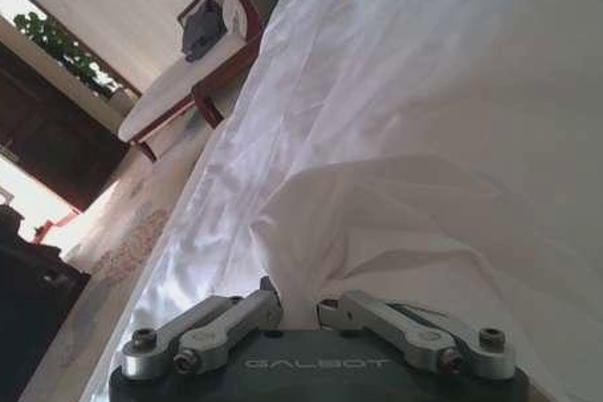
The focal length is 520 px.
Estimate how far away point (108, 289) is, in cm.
304.1
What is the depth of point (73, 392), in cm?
244.3
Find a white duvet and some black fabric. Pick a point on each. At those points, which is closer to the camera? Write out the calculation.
White duvet: at (463, 134), depth ~ 34.9 cm
Black fabric: at (204, 29), depth ~ 343.8 cm
Depths: 34.9 < 343.8
Closer to the camera: white duvet
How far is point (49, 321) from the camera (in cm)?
319.3
